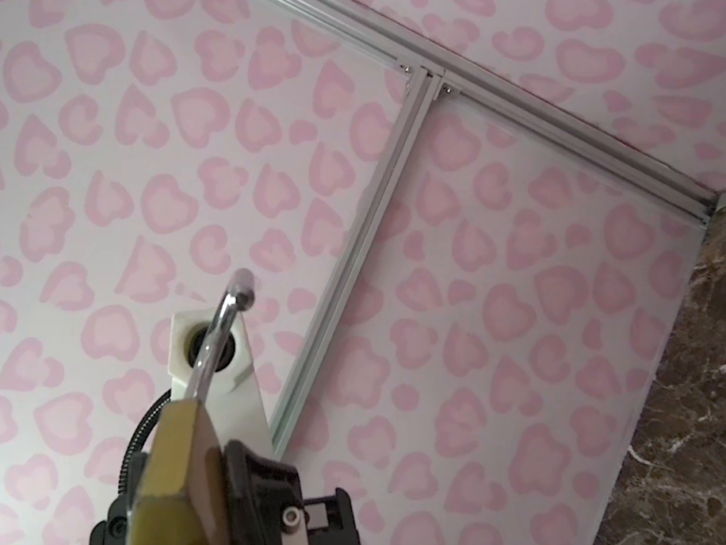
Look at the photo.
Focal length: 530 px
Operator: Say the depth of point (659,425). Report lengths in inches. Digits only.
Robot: 25.3
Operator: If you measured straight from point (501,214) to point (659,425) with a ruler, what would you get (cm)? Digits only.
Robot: 29.7
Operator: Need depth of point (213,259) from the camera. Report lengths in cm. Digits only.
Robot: 66.3
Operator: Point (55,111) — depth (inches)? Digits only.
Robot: 25.1
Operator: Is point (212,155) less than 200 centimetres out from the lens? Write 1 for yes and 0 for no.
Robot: 1
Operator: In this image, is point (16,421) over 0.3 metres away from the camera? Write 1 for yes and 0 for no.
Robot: 1
